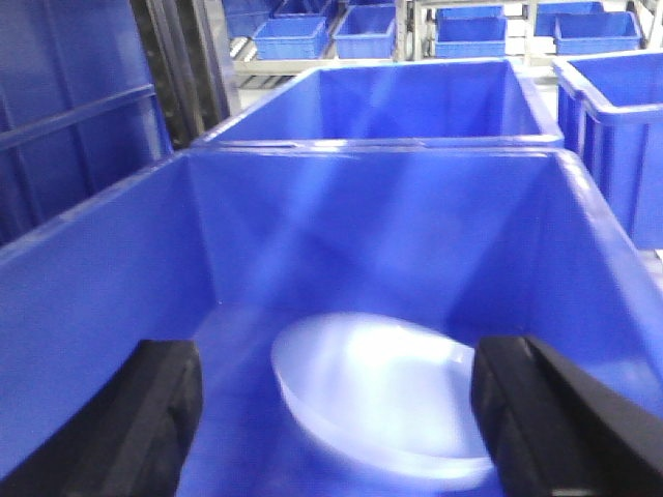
(1) what is distance of the blue bin at [383, 207] to the camera
Solution: The camera is 463 mm from the blue bin at [383, 207].
(2) Tell me the distance from the viewpoint to the spot at [522, 263].
Solution: The spot at [522, 263] sits about 448 mm away.
(3) What's the camera's distance to the plate at [377, 399]?
Solution: Approximately 418 mm.
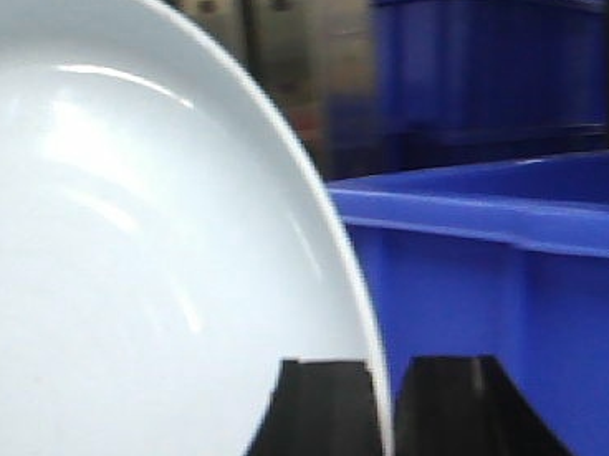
(4) what is distance of the plate at [68, 316] to the camera
Solution: The camera is 174 mm from the plate at [68, 316].
(5) Tell me the distance from the viewpoint to the spot at [83, 278].
Solution: The spot at [83, 278] sits about 172 mm away.
(6) What's the camera's distance to the spot at [330, 265]?
Solution: Approximately 155 mm.
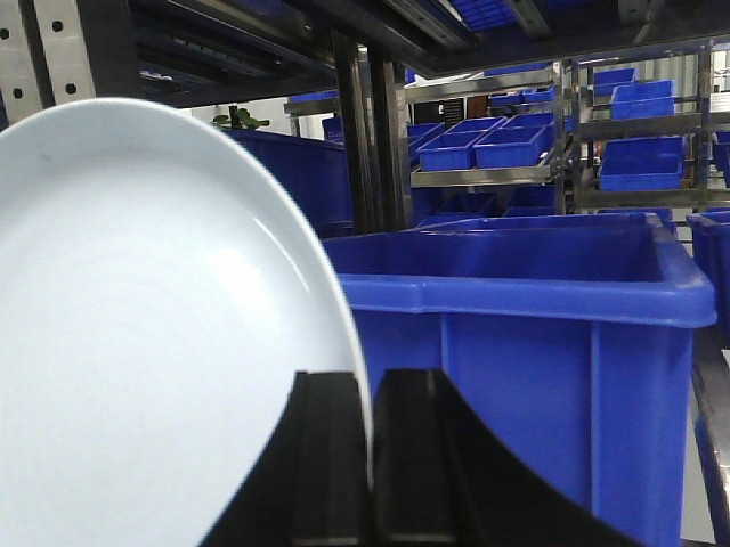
(7) what is distance of the blue bin at [537, 341] to the camera
Solution: The camera is 272 mm from the blue bin at [537, 341].
(8) Tell me the distance from the viewpoint to the white plate at [148, 341].
Solution: The white plate at [148, 341] sits about 162 mm away.
(9) What's the camera's distance to the spot at [92, 231]?
Solution: Approximately 167 mm.
